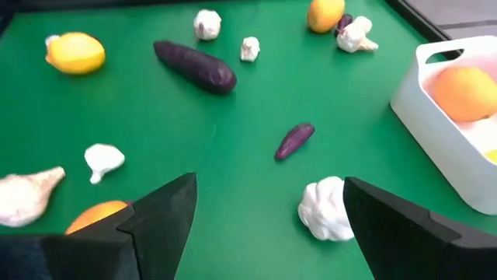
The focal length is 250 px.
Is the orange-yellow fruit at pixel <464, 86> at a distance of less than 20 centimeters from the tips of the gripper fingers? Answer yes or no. no
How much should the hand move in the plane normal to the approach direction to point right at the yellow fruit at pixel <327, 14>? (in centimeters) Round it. 12 centimeters right and 11 centimeters up
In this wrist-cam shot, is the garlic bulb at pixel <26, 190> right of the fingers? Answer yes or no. no
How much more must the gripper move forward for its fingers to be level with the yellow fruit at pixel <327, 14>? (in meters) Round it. 0.37 meters
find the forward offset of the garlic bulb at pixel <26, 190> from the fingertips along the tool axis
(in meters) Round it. 0.10 meters
